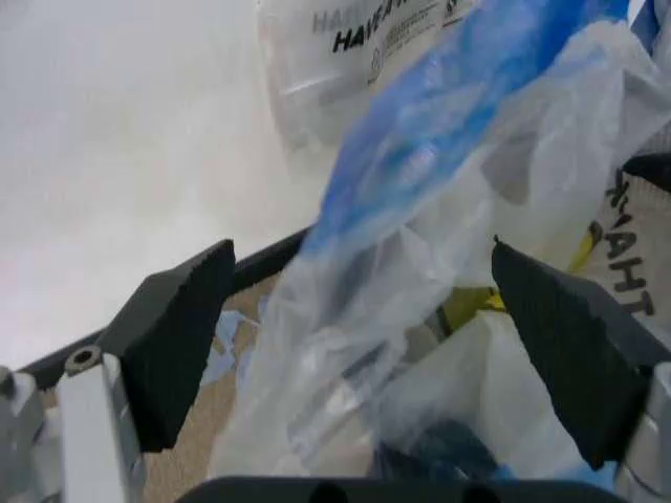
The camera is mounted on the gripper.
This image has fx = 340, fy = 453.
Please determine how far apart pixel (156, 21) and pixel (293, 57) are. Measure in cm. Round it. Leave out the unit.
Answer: 12
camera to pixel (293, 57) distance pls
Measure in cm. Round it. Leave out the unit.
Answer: 33
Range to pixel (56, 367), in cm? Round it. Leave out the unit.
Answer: 47
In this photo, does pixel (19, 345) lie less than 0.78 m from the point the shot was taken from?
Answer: yes
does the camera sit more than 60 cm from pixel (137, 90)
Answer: no
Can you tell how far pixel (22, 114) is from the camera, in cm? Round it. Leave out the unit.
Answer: 28
